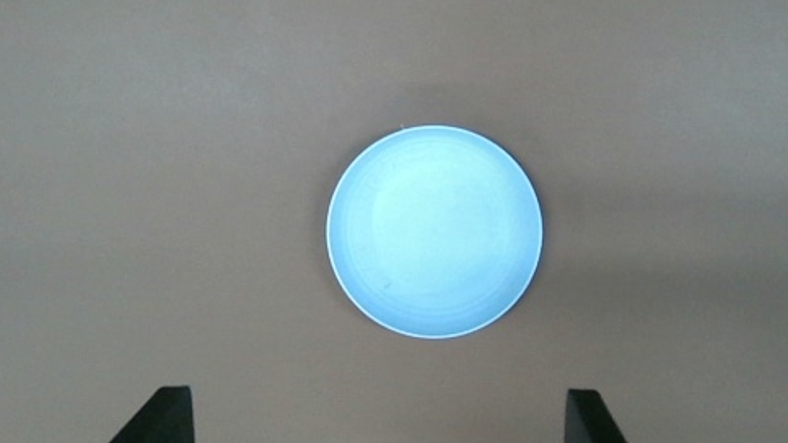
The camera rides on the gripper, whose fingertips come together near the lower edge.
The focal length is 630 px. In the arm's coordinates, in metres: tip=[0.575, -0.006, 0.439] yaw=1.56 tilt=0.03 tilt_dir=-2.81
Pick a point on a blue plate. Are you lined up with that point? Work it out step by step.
Blue plate: at (433, 220)
Spot straight below the gripper: (414, 227)
Gap right in the picture: about 0.019 m
Gap up in the picture: about 0.006 m
Picture right, in the arm's axes = (cos(yaw), sin(yaw)) = (cos(1.56), sin(1.56)) = (0.011, 1.000)
Picture up, in the arm's axes = (-sin(yaw), cos(yaw)) = (-1.000, 0.011)
Move = gap right * picture right + gap up * picture up = 0.019 * (0.011, 1.000) + 0.006 * (-1.000, 0.011) = (-0.006, 0.019) m
Goal = tip + move = (0.575, -0.006) + (-0.006, 0.019) = (0.569, 0.013) m
Distance to move = sqrt((-0.006)^2 + 0.019^2) = 0.01992 m
Lined up (within 0.02 m)? 0.01992 < 0.02, so yes
